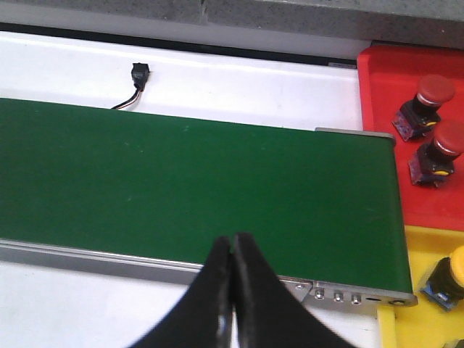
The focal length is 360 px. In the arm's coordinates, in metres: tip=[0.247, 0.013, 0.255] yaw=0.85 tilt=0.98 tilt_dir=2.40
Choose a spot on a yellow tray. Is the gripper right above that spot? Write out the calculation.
Yellow tray: pixel (424, 325)
Where the gripper would land: below the image
Offset right in the image ~ 0.176 m
Offset up in the image ~ 0.028 m
Image right, in the arm's axes = (cos(yaw), sin(yaw)) = (cos(0.85), sin(0.85)) = (0.660, 0.751)
Image up, in the arm's axes = (-sin(yaw), cos(yaw)) = (-0.751, 0.660)
Move = offset right * image right + offset up * image up = 0.176 * (0.660, 0.751) + 0.028 * (-0.751, 0.660) = (0.095, 0.151) m
Target = tip + move = (0.247, 0.013) + (0.095, 0.151) = (0.342, 0.164) m
Distance to move = sqrt(0.095**2 + 0.151**2) = 0.178 m
Lined up (within 0.02 m)? 0.178 >= 0.02, so no
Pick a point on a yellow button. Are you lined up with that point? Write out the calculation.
Yellow button: pixel (457, 257)
Where the gripper would land: below the image
Offset right in the image ~ 0.179 m
Offset up in the image ~ 0.064 m
Image right, in the arm's axes = (cos(yaw), sin(yaw)) = (cos(0.85), sin(0.85)) = (0.660, 0.751)
Image up, in the arm's axes = (-sin(yaw), cos(yaw)) = (-0.751, 0.660)
Move = offset right * image right + offset up * image up = 0.179 * (0.660, 0.751) + 0.064 * (-0.751, 0.660) = (0.070, 0.177) m
Target = tip + move = (0.247, 0.013) + (0.070, 0.177) = (0.317, 0.190) m
Distance to move = sqrt(0.070**2 + 0.177**2) = 0.190 m
Lined up (within 0.02 m)? 0.190 >= 0.02, so no
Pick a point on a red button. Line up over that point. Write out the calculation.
Red button: pixel (436, 88)
Where the gripper would land: below the image
Offset right in the image ~ 0.214 m
Offset up in the image ~ 0.238 m
Image right, in the arm's axes = (cos(yaw), sin(yaw)) = (cos(0.85), sin(0.85)) = (0.660, 0.751)
Image up, in the arm's axes = (-sin(yaw), cos(yaw)) = (-0.751, 0.660)
Move = offset right * image right + offset up * image up = 0.214 * (0.660, 0.751) + 0.238 * (-0.751, 0.660) = (-0.037, 0.318) m
Target = tip + move = (0.247, 0.013) + (-0.037, 0.318) = (0.210, 0.331) m
Distance to move = sqrt((-0.037)**2 + 0.318**2) = 0.320 m
Lined up already (within 0.02 m)? 0.320 >= 0.02, so no
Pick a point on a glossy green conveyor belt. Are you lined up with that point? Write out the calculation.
Glossy green conveyor belt: pixel (96, 179)
Where the gripper would land: below the image
Offset right in the image ~ -0.121 m
Offset up in the image ~ 0.138 m
Image right, in the arm's axes = (cos(yaw), sin(yaw)) = (cos(0.85), sin(0.85)) = (0.660, 0.751)
Image up, in the arm's axes = (-sin(yaw), cos(yaw)) = (-0.751, 0.660)
Move = offset right * image right + offset up * image up = -0.121 * (0.660, 0.751) + 0.138 * (-0.751, 0.660) = (-0.183, 0.000) m
Target = tip + move = (0.247, 0.013) + (-0.183, 0.000) = (0.064, 0.013) m
Distance to move = sqrt((-0.183)**2 + 0.000**2) = 0.183 m
Lined up (within 0.02 m)? 0.183 >= 0.02, so no
